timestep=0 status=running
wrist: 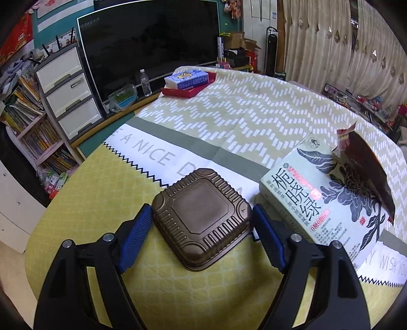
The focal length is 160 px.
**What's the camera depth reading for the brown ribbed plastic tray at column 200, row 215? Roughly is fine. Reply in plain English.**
It's roughly 10 centimetres from the lens.

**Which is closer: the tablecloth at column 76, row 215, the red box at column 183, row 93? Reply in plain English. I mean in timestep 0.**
The tablecloth, by the look of it.

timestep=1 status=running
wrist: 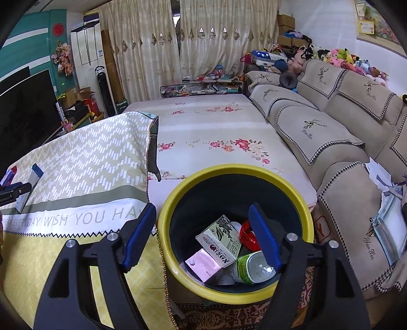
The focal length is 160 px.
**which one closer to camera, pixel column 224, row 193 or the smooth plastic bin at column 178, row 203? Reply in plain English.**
The smooth plastic bin at column 178, row 203 is closer to the camera.

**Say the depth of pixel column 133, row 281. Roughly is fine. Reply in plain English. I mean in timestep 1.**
Looks like 11 centimetres.

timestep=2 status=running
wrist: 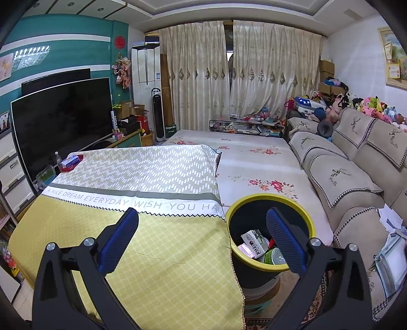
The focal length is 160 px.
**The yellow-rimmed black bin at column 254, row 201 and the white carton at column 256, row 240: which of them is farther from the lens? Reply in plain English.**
the yellow-rimmed black bin

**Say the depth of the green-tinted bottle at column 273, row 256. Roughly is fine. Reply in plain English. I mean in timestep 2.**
Approximately 27 centimetres.

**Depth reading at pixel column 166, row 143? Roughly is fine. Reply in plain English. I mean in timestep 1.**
About 123 centimetres.

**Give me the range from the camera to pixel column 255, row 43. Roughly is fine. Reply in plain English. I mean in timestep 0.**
Pixel column 255, row 43 sits about 154 centimetres away.

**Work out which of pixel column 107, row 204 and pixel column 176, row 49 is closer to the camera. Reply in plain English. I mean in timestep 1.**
Pretty sure it's pixel column 107, row 204.

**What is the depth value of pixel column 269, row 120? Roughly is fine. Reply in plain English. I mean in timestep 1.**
Roughly 136 centimetres from the viewpoint.

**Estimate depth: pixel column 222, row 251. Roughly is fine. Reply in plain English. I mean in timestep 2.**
That's 23 centimetres.

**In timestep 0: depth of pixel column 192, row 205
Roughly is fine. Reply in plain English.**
Around 10 centimetres.

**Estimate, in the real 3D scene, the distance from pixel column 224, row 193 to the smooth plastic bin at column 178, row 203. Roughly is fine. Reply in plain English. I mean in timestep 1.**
Straight line: 10 centimetres.

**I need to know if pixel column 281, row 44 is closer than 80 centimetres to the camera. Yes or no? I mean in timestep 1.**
no

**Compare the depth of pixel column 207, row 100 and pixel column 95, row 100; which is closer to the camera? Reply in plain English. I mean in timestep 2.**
Pixel column 95, row 100 is nearer the lens.

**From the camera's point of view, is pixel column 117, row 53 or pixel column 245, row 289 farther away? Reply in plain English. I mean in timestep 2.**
pixel column 117, row 53

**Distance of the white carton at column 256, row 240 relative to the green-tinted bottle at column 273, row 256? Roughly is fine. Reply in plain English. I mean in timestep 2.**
It comes to 7 centimetres.

